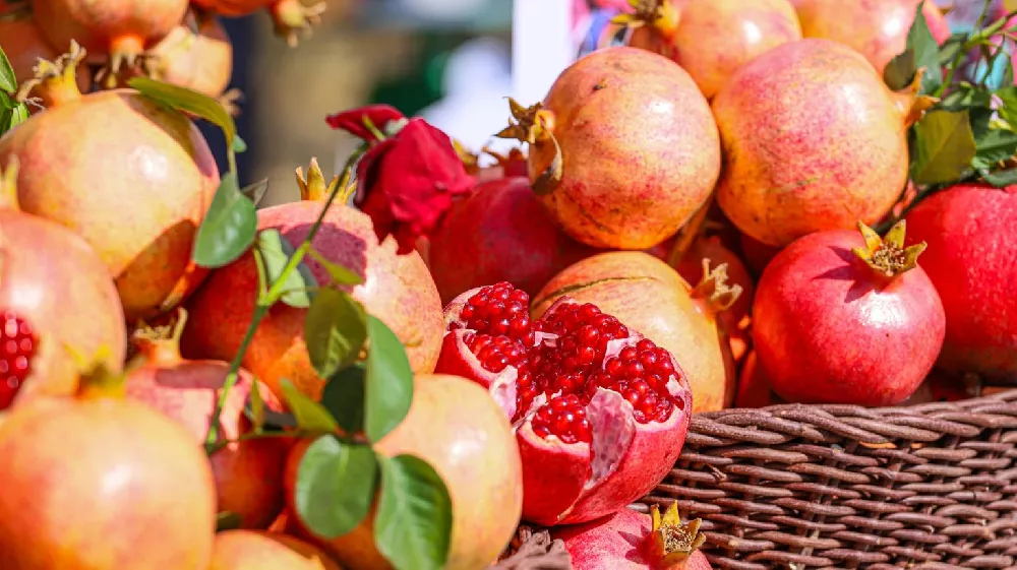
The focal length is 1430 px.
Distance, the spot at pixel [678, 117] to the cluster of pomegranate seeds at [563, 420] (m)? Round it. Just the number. 0.21
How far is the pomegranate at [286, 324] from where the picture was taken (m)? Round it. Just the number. 0.51
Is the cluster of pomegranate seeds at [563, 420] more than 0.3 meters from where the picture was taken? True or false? true
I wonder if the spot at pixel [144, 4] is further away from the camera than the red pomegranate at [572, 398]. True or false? true
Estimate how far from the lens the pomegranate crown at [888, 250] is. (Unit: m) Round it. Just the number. 0.70
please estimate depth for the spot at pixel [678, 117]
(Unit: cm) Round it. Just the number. 73
